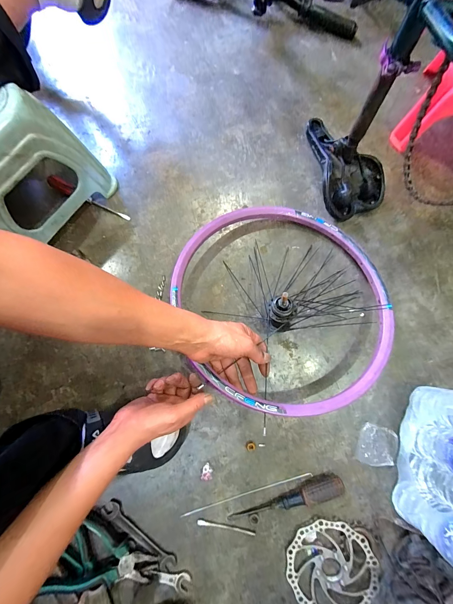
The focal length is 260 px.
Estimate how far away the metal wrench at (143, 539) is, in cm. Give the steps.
Edge pixels: (105, 503), (173, 568)
True size across the line of sight ~ 16.8 cm
Apparent size = sqrt((173 - 105)**2 + (568 - 503)**2) = 94 px
Depth = focal length * true size / apparent size = 260 * 16.8 / 94 = 46.5 cm
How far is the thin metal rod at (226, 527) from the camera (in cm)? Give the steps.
Edge pixels: (197, 521), (255, 533)
True size across the line of sight ~ 10.8 cm
Apparent size = sqrt((255 - 197)**2 + (533 - 521)**2) = 59 px
Depth = focal length * true size / apparent size = 260 * 10.8 / 59 = 47.6 cm
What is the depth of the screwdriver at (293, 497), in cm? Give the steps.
Edge pixels: (228, 518), (342, 480)
True size across the line of sight ~ 21.4 cm
Apparent size = sqrt((342 - 228)**2 + (518 - 480)**2) = 120 px
Depth = focal length * true size / apparent size = 260 * 21.4 / 120 = 46.4 cm
